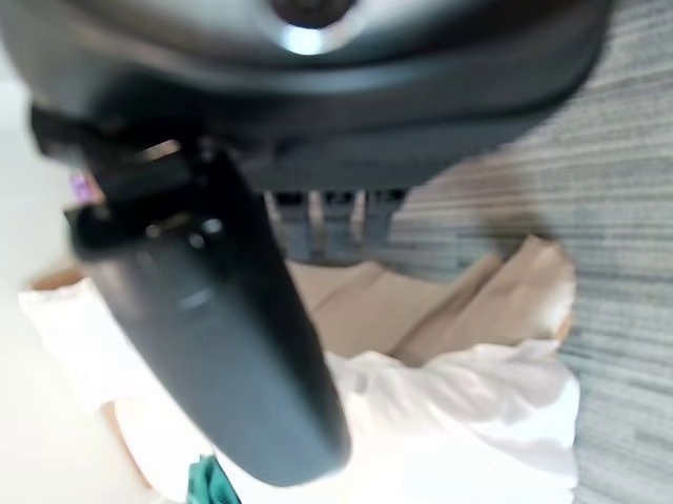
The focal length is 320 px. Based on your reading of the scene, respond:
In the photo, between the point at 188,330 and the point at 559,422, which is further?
the point at 559,422

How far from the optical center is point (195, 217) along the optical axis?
0.056 metres

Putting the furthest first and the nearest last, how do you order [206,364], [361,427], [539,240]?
[539,240]
[361,427]
[206,364]

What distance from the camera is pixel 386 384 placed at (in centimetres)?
33.7

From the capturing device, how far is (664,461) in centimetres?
66.6

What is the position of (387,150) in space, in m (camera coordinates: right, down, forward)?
(0.010, -0.021, 0.060)

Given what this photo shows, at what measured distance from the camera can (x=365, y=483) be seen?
30.5 centimetres

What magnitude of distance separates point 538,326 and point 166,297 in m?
0.490

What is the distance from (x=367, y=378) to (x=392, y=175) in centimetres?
31.7

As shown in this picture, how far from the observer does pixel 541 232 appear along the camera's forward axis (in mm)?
684

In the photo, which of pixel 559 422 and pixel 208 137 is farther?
pixel 559 422

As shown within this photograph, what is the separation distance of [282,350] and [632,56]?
721 millimetres

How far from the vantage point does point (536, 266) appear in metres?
0.506

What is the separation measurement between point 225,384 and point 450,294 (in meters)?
0.521

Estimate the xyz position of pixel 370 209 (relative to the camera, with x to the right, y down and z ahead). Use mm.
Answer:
(12, -19, 114)

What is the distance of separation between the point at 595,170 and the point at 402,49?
0.720 m

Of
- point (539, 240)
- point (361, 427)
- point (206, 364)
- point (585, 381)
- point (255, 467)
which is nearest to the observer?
point (206, 364)

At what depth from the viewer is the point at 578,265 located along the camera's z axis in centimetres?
65.5

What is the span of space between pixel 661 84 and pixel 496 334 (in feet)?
1.557

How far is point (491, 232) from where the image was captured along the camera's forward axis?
29.96 inches

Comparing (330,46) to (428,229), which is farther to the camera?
(428,229)

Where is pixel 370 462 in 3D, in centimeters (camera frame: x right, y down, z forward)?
(3.3, 19.0, 30.5)

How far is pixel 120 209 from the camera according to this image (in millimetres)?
55
